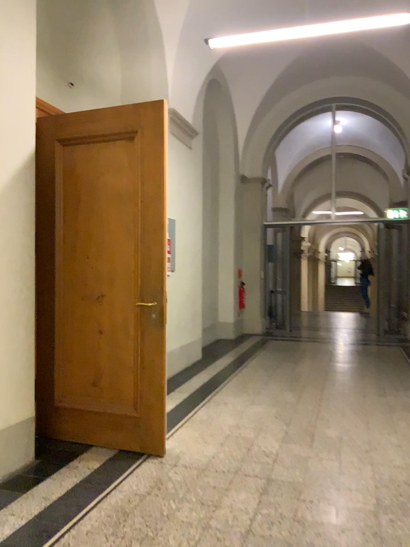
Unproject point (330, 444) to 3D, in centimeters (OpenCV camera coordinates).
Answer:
(88, 123, 314)

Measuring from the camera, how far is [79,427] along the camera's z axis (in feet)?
10.7

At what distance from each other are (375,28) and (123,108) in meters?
1.86

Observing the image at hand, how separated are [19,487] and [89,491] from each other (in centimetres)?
41

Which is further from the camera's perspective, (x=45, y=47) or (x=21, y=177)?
(x=45, y=47)

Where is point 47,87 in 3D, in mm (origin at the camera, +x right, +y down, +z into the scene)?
(-1254, -1435, 3621)

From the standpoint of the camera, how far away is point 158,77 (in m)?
4.84

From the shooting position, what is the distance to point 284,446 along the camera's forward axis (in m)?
3.10

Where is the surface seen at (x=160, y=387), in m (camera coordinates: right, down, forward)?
(-0.30, 0.80, 3.05)

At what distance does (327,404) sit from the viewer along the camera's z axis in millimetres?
4059

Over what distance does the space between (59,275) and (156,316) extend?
2.70ft

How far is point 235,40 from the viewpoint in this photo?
3.56 meters

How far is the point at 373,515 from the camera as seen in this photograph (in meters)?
2.26

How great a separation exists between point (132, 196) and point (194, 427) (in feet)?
5.89

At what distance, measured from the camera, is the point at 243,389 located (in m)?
4.53

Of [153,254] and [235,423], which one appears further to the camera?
[235,423]

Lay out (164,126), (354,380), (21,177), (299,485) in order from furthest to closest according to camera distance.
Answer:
(354,380), (164,126), (21,177), (299,485)

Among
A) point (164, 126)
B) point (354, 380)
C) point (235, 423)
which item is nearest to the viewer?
point (164, 126)

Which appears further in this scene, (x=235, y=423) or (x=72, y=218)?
(x=235, y=423)

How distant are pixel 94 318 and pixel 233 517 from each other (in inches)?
63.2

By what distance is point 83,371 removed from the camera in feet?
10.7

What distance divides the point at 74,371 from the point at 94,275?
715mm

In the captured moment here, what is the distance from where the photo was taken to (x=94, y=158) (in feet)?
10.6
